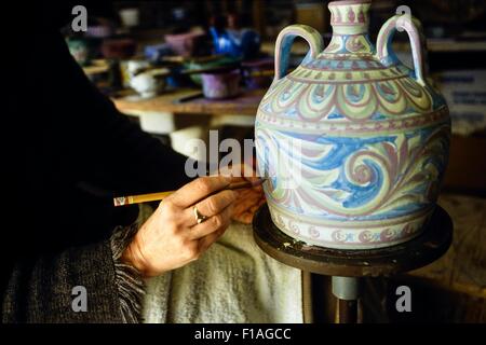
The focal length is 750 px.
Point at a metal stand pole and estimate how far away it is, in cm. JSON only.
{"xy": [347, 298], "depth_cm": 91.1}
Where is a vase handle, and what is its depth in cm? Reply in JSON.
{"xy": [413, 37], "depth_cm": 84.2}
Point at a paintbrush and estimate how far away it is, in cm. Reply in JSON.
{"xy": [165, 194], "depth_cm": 91.6}
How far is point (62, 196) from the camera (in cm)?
116.2
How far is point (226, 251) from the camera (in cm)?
109.3
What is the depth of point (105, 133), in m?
1.233
